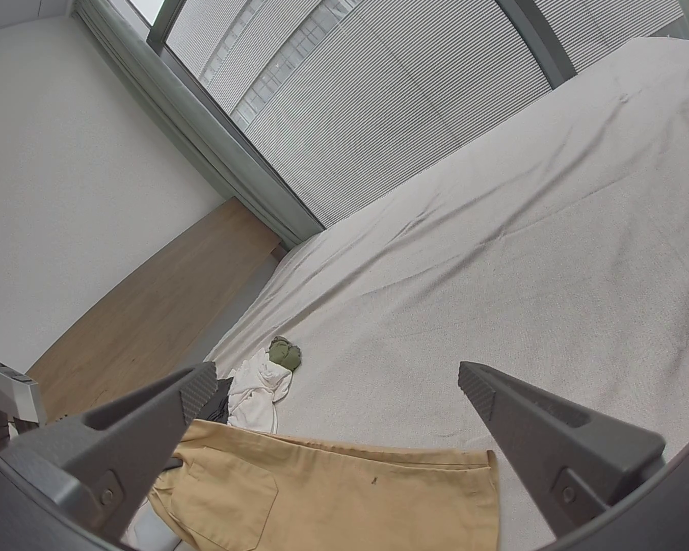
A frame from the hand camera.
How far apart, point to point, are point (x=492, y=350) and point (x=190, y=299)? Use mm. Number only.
1139
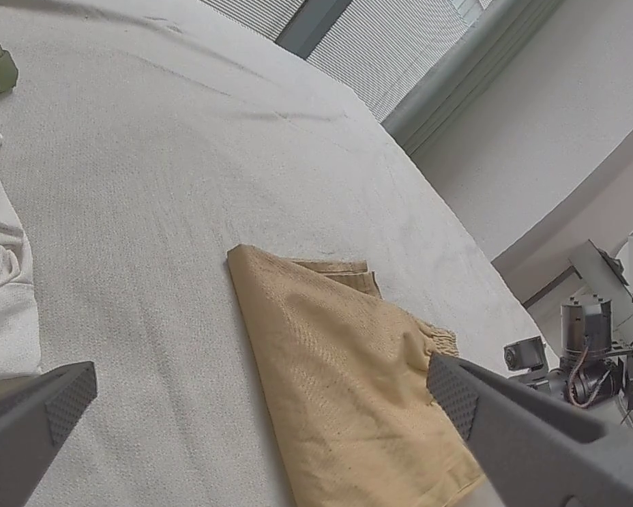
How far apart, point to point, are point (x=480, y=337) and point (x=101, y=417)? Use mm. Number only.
599
